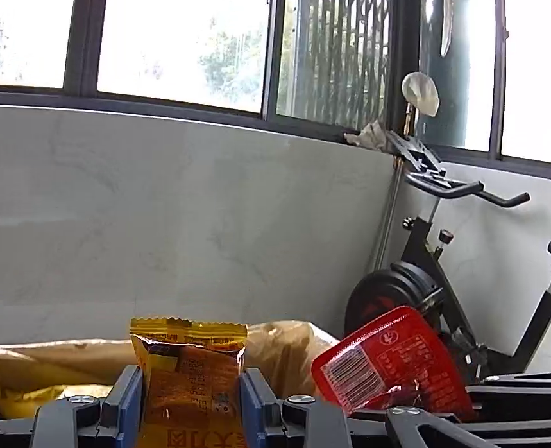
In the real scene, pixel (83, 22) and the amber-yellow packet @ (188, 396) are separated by 159 cm, point to point.
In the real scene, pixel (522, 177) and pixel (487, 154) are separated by 28 cm, point to point.
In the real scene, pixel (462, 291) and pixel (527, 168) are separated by 57 cm, point to point.
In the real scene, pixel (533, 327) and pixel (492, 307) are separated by 40 cm, point to point.
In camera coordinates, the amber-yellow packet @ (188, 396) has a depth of 14 cm.
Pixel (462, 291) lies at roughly 185 cm from the camera.
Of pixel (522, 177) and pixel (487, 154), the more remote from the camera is pixel (487, 154).
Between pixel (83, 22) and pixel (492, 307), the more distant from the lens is pixel (492, 307).
